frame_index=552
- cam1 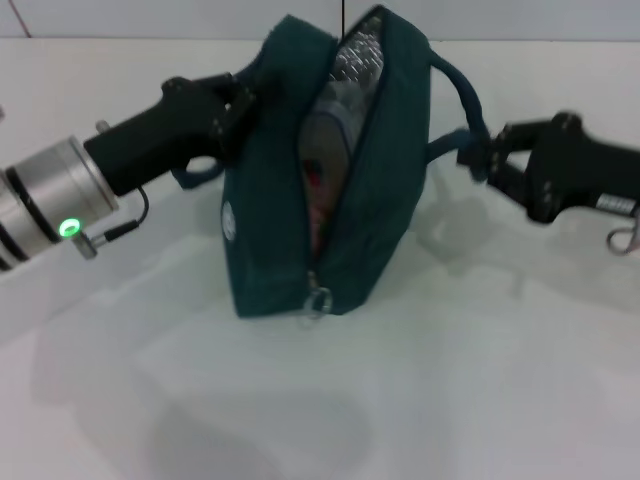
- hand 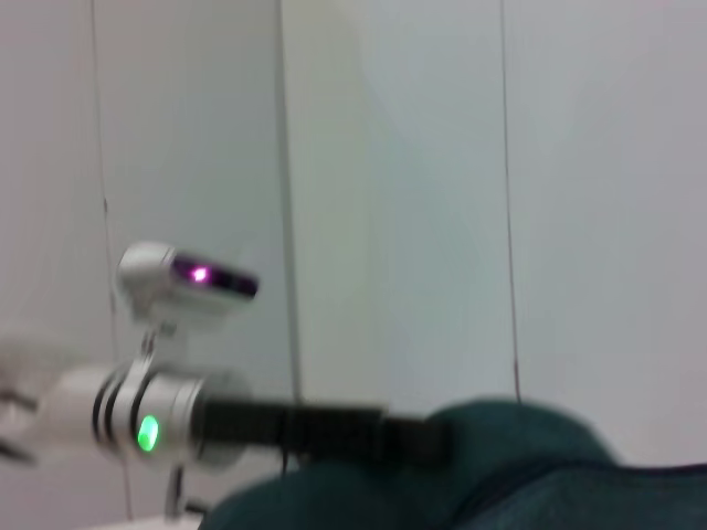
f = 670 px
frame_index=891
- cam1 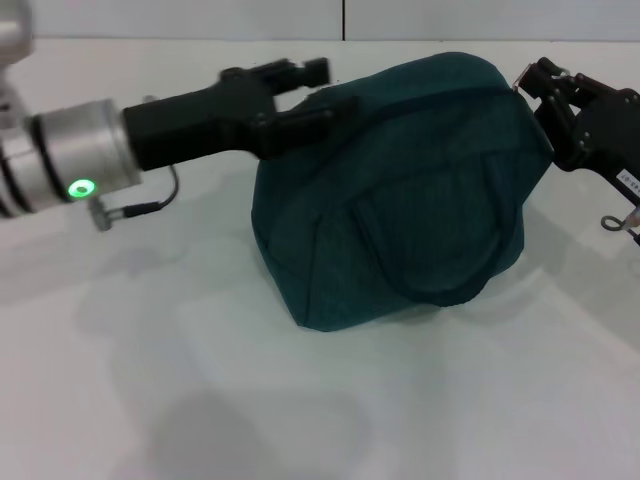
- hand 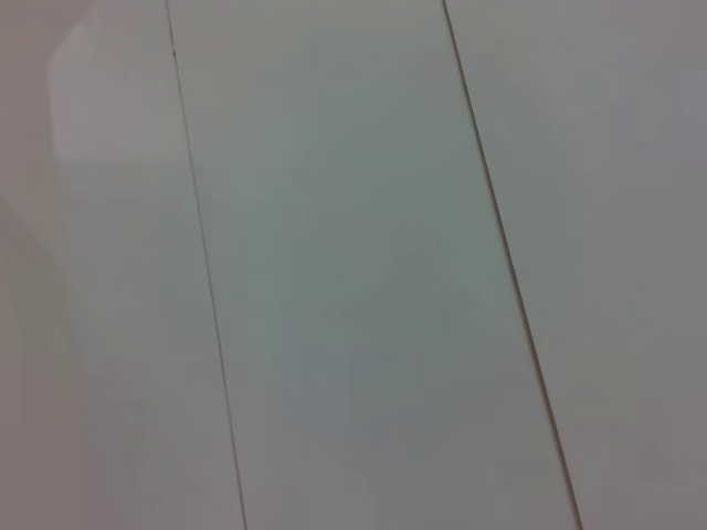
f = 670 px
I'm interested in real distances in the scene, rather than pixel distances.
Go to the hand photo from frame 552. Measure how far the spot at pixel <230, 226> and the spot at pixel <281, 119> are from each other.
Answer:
0.8 feet
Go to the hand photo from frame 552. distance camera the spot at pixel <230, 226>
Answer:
4.4 feet
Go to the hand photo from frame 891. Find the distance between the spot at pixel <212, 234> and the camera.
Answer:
2.5 feet
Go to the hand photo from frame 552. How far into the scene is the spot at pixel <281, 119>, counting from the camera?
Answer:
4.4 feet
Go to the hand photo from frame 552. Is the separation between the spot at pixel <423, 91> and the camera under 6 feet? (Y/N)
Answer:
Y
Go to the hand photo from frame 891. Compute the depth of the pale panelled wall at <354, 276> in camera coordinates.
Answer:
2.0 feet
